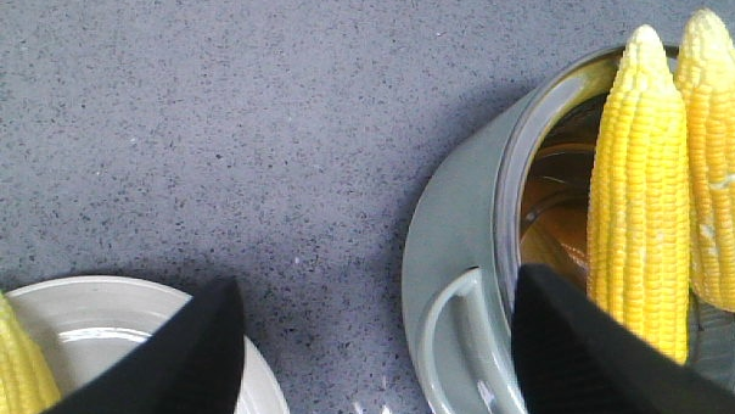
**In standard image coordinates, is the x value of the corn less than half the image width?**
no

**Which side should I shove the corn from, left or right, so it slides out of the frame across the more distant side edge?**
right

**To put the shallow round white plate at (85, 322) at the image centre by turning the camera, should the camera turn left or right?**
left

